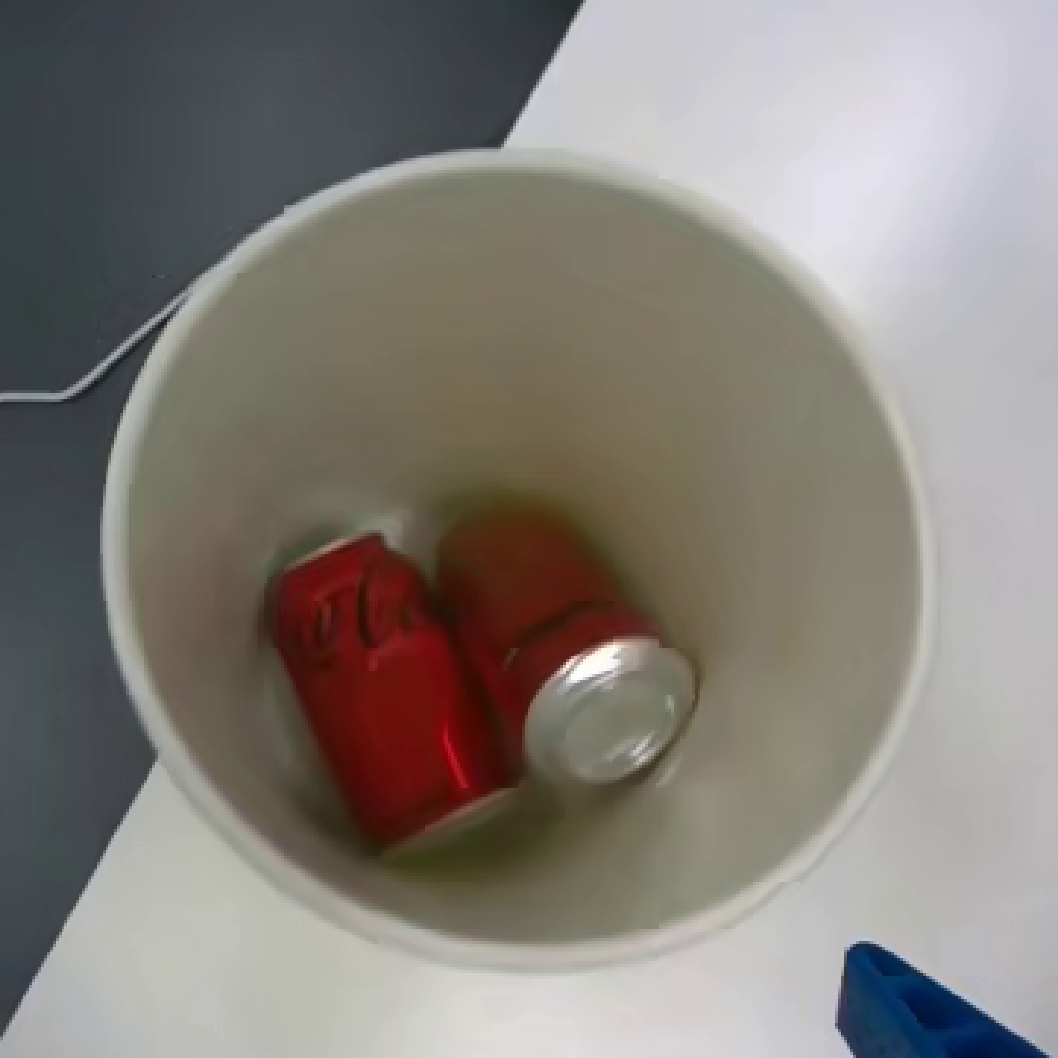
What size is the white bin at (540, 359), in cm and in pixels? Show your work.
Actual size ≈ 19.8 cm
Edge pixels: (104, 559), (927, 559)
Size in pixels = 927 − 104 = 823 px
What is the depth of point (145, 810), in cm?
49.3
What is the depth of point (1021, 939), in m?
0.520
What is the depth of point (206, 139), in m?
1.406
